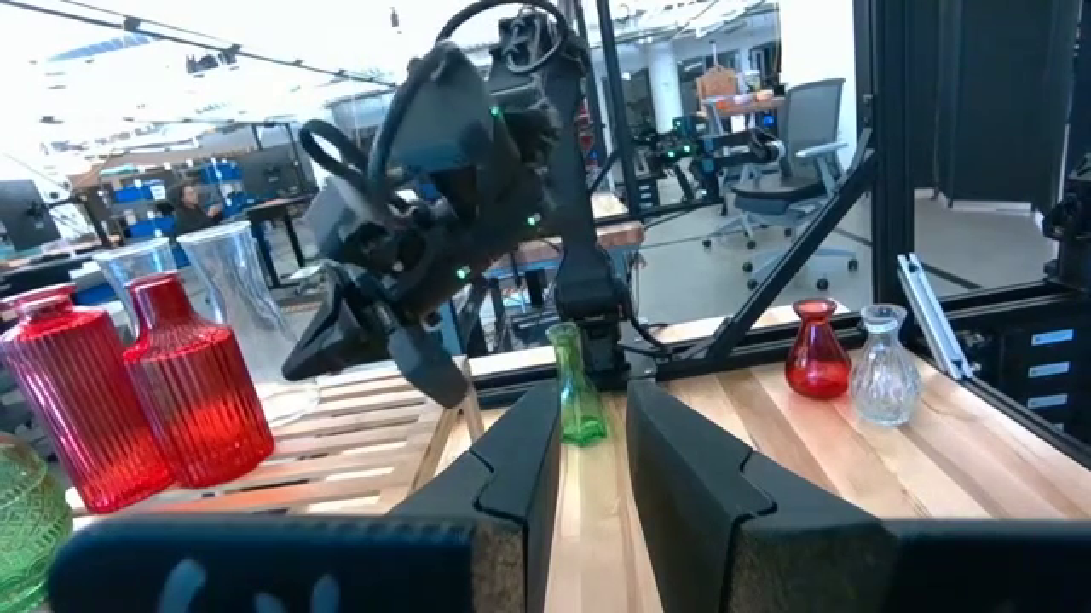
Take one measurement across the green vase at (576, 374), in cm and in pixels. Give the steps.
Actual span: about 13.9 cm
Edges: (569, 321), (586, 445)
Span in pixels = sqrt((586 - 569)^2 + (445 - 321)^2) = 125 px
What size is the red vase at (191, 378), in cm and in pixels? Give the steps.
Actual span: about 13.0 cm
Edges: (149, 276), (233, 479)
Span in pixels = sqrt((233 - 149)^2 + (479 - 276)^2) = 220 px
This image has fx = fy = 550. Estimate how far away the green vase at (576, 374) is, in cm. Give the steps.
Distance from the camera = focal length * actual span / span in pixels = 550 * 13.9 / 125 = 61.2 cm
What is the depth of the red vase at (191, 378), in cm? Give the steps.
Distance from the camera = focal length * actual span / span in pixels = 550 * 13.0 / 220 = 32.5 cm
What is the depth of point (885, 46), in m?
0.581
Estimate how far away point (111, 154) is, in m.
4.388
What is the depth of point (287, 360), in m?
0.375
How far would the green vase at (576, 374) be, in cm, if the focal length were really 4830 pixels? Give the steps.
Distance from the camera = focal length * actual span / span in pixels = 4830 * 13.9 / 125 = 537.1 cm
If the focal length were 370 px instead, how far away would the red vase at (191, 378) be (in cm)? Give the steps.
Distance from the camera = focal length * actual span / span in pixels = 370 * 13.0 / 220 = 21.9 cm
